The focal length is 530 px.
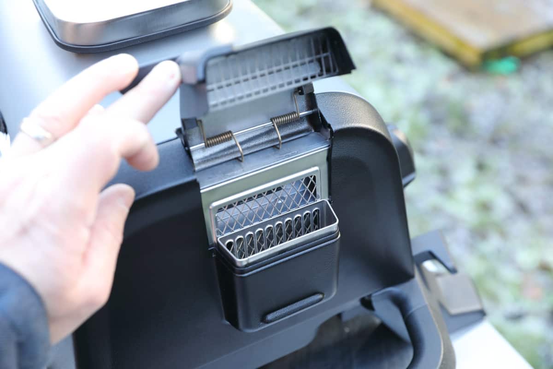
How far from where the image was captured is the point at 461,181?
1804 millimetres

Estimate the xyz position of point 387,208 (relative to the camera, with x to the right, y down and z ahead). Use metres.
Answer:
(0.13, 0.03, 0.63)

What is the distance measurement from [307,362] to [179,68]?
444mm

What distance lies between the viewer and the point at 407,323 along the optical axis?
2.21ft

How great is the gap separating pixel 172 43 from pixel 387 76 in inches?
66.8

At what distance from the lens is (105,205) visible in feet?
1.41

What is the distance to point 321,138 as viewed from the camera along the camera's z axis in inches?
21.3

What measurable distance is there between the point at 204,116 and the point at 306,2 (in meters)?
2.39

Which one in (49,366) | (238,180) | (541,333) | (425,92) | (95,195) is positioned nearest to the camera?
(95,195)

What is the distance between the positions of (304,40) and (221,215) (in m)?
0.19

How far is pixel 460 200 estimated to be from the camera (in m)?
1.75

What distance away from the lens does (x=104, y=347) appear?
1.73ft

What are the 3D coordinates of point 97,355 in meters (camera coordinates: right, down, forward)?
(-0.18, 0.17, 0.52)

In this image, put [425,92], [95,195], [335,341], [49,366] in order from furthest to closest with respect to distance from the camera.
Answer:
[425,92] → [335,341] → [49,366] → [95,195]

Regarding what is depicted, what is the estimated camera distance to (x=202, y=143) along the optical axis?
497mm

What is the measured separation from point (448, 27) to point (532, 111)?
1.80ft

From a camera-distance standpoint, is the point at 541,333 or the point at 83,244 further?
the point at 541,333

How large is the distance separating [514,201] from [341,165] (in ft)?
4.53

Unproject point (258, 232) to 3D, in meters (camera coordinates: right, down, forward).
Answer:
(-0.02, 0.05, 0.54)

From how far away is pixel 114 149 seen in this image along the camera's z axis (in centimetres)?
40

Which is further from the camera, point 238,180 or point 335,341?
point 335,341

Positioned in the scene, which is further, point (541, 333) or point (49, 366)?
point (541, 333)

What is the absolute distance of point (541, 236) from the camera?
64.4 inches
